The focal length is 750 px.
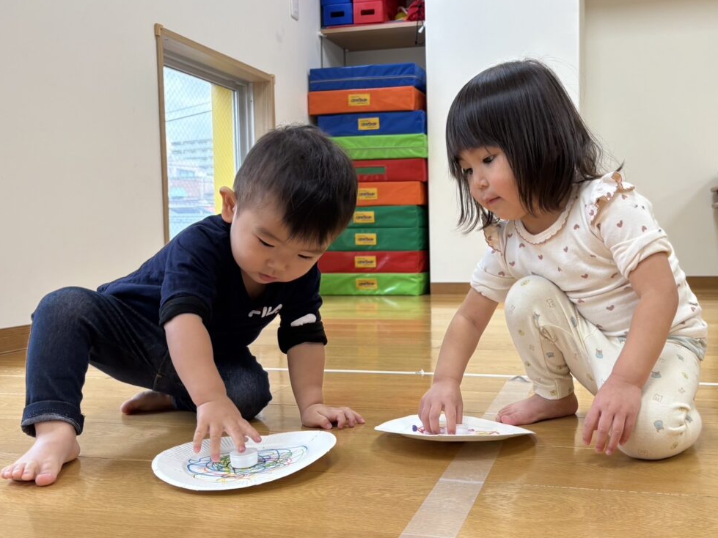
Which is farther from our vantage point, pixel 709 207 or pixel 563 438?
pixel 709 207

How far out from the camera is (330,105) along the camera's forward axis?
3526 mm

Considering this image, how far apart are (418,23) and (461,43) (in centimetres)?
28

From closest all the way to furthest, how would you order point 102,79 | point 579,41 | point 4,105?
1. point 4,105
2. point 102,79
3. point 579,41

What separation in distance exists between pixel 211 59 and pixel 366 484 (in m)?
2.33

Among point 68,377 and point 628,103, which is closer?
point 68,377

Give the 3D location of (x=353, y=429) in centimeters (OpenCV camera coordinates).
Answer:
(-1, 22, 104)

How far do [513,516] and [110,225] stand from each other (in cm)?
180

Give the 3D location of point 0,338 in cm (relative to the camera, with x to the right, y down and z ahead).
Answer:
(-87, 17, 181)

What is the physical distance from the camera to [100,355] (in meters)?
1.03

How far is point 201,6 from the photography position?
267 centimetres

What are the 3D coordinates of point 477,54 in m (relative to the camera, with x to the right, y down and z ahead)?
(0.53, -0.97, 3.37)

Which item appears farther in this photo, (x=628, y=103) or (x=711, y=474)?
(x=628, y=103)

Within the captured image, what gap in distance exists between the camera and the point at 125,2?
2264 mm

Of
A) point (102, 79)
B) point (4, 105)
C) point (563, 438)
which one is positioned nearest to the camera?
point (563, 438)

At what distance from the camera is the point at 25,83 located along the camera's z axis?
6.19ft

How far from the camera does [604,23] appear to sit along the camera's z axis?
3.64 metres

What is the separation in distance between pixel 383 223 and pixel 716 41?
1.78m

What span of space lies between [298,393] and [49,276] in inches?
45.6

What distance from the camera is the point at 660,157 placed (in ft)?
11.7

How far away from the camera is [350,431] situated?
103 centimetres

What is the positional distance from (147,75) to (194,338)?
1.73 m

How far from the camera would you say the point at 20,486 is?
0.82 m
